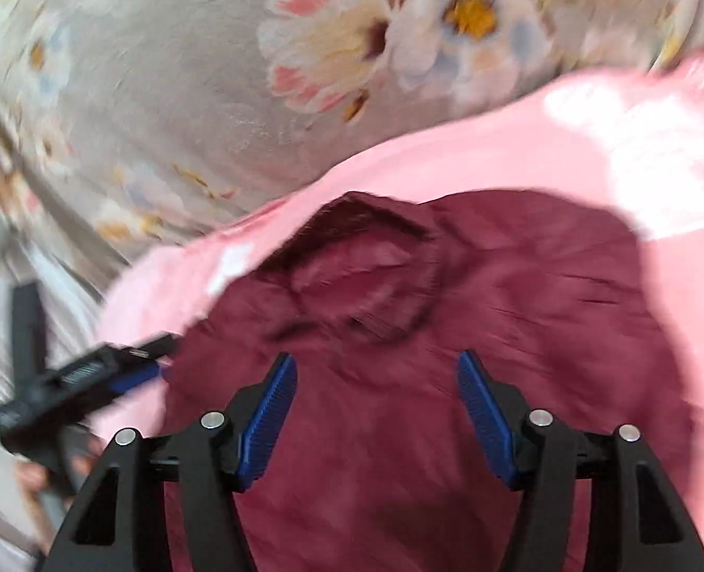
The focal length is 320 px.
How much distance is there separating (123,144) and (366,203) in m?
0.421

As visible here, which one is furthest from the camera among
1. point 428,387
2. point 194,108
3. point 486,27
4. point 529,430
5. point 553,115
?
point 194,108

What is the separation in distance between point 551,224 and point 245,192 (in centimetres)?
44.2

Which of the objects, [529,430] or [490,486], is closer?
[529,430]

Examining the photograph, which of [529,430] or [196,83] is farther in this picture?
[196,83]

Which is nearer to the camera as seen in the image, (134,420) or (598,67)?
(598,67)

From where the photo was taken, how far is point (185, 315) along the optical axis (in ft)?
1.660

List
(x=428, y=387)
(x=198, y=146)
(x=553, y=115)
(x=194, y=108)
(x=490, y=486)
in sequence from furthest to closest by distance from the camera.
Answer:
1. (x=198, y=146)
2. (x=194, y=108)
3. (x=553, y=115)
4. (x=428, y=387)
5. (x=490, y=486)

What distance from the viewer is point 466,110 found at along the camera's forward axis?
1.240ft

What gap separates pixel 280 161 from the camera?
1.432 ft

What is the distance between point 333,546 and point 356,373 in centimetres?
13.6

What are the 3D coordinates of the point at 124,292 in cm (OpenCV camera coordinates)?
(-52.7, 2.2, 61.0)

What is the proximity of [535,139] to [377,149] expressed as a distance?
22.3 cm

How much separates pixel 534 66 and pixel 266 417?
47.8 cm

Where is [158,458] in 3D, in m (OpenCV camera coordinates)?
(-0.052, 0.046, 0.066)

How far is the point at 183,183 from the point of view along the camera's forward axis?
461mm

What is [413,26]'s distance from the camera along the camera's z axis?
279 millimetres

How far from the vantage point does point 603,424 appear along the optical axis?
0.361 ft

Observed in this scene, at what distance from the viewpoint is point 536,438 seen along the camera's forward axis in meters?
0.064

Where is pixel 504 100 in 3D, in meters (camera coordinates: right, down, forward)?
(0.207, -0.256, 0.356)

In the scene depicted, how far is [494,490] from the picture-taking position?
0.129 meters

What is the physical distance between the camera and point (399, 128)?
40.5 cm

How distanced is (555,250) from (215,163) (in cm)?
45.2
